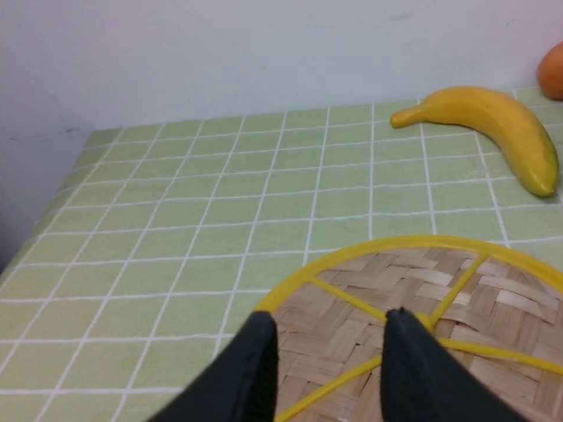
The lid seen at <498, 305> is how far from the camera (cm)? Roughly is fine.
Approx. 30 cm.
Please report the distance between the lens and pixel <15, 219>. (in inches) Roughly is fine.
Approx. 30 in.
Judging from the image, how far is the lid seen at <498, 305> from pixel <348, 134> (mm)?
Approx. 264 mm.
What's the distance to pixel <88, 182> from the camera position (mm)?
Approx. 539 mm.
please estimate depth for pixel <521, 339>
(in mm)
Approx. 278 mm.
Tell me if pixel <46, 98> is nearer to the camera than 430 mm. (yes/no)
No.
